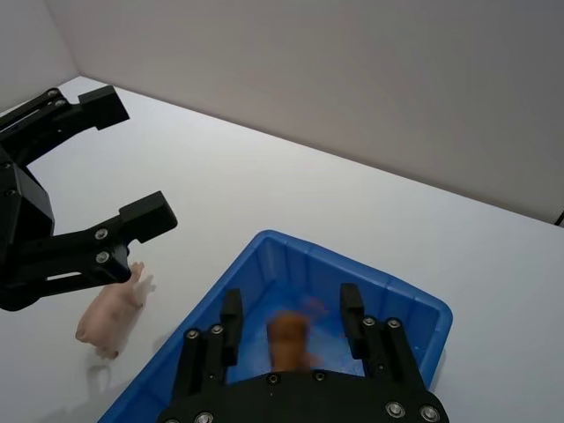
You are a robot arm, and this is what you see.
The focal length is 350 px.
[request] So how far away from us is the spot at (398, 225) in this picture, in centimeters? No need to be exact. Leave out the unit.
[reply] 41
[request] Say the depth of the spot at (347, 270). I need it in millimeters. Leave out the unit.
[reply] 294
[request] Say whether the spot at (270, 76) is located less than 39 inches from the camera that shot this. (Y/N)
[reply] Y
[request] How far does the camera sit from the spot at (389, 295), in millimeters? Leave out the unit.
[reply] 281
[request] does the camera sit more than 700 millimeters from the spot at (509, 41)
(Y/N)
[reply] N
